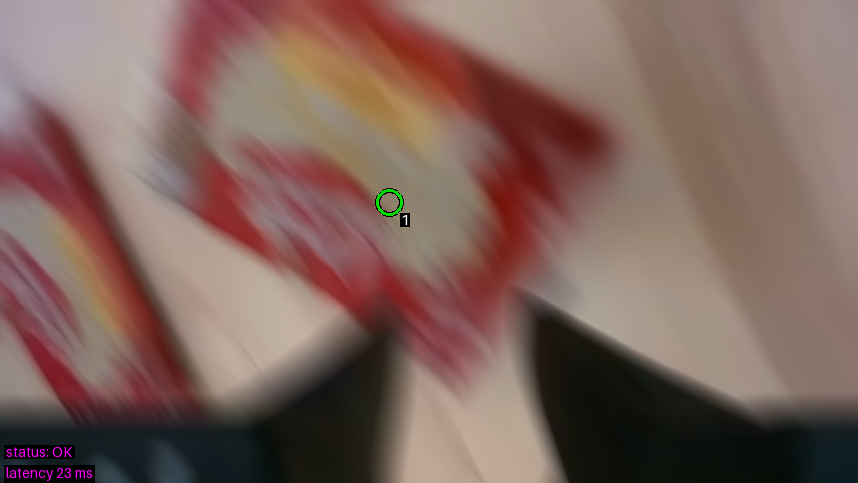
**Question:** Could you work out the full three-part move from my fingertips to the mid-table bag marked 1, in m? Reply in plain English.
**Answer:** 0.024 m left, 0.015 m up and 0.054 m forward from the fingertips.

